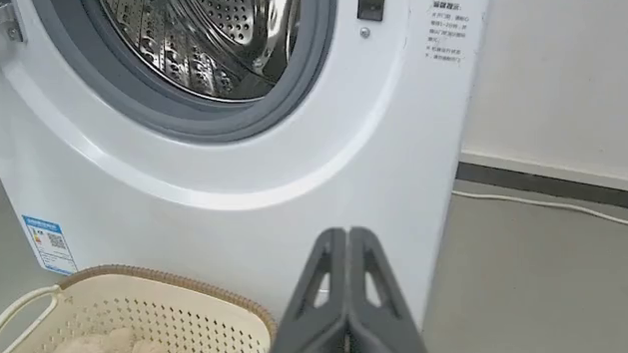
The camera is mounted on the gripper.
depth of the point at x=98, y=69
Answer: Roughly 56.9 cm.
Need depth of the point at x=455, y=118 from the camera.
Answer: 42.8 cm from the camera.
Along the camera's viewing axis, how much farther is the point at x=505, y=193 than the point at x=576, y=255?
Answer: Around 15.2 cm, I think.
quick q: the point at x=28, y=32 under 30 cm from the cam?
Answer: no
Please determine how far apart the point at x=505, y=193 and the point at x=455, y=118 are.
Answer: approx 65.7 cm
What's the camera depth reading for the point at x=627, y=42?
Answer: Depth: 82.1 cm.
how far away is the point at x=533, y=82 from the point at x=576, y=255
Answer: 33.0 cm
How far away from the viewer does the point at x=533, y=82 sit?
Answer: Its depth is about 90.7 cm.
